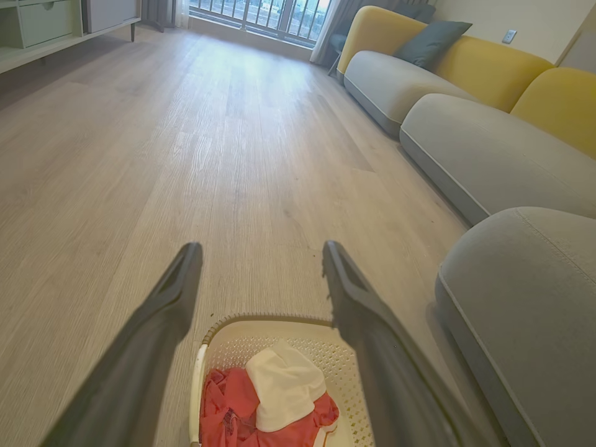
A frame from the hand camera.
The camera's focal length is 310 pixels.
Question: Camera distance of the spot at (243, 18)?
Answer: Roughly 3.34 meters from the viewpoint.

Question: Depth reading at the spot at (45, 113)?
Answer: 1.04 meters, roughly.

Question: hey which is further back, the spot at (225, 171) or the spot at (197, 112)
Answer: That's the spot at (197, 112).

